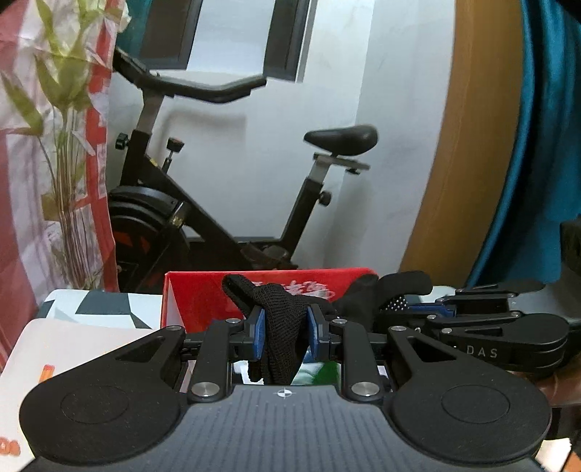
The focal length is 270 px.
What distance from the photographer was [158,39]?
2.797 feet

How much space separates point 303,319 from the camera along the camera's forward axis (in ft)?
0.44

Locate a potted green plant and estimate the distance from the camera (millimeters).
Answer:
(65, 145), 378 millimeters

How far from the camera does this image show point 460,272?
799mm

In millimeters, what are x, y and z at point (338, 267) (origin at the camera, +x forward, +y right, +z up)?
(1229, 241, -107)

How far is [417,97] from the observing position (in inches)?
27.31

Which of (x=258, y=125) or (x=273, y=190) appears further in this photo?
(x=273, y=190)

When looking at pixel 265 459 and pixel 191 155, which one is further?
pixel 191 155

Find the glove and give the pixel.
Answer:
(280, 312)

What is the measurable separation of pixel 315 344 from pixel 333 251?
1.20 m

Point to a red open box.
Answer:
(203, 294)

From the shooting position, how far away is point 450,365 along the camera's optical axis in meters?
0.06

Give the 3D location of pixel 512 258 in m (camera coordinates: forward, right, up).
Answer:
(0.671, 0.753, -0.047)

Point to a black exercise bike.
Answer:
(203, 219)

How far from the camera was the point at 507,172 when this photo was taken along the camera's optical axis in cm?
65.4

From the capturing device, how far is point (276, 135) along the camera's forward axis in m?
1.04

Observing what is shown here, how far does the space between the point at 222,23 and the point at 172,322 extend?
1.23 meters

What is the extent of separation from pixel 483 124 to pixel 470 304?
65.2 cm

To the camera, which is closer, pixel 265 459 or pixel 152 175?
pixel 265 459

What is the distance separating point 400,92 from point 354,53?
0.35 m

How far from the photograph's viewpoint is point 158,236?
2.648 ft
